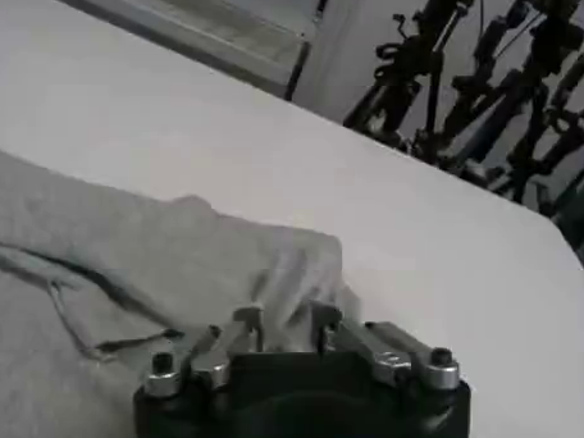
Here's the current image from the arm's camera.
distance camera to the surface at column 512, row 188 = 49 in
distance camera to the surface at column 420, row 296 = 14 in
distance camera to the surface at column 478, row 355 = 13 in
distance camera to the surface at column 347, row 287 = 13 in
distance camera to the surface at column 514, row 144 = 48 in
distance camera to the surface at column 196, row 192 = 14 in
